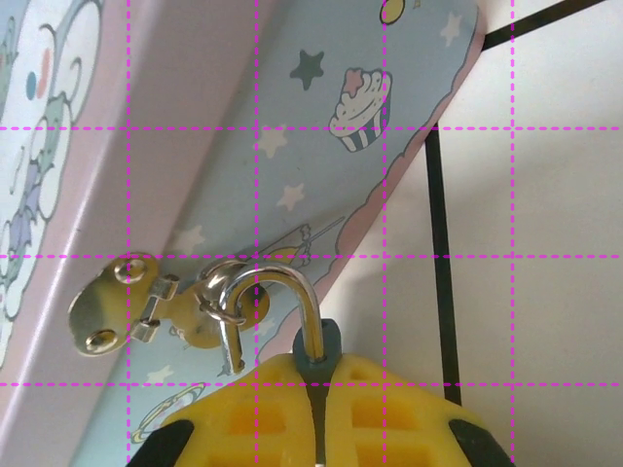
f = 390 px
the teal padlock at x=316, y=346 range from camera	85mm.
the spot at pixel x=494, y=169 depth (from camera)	88mm.
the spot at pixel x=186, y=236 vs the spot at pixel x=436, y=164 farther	The spot at pixel x=436, y=164.
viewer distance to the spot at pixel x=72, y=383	69mm.
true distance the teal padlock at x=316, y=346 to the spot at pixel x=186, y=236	38mm.
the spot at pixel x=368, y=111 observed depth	80mm.
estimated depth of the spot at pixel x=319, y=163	79mm.
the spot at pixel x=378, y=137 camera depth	86mm.
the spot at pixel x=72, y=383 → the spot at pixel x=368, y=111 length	77mm.
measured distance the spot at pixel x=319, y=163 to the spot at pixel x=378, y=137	17mm.
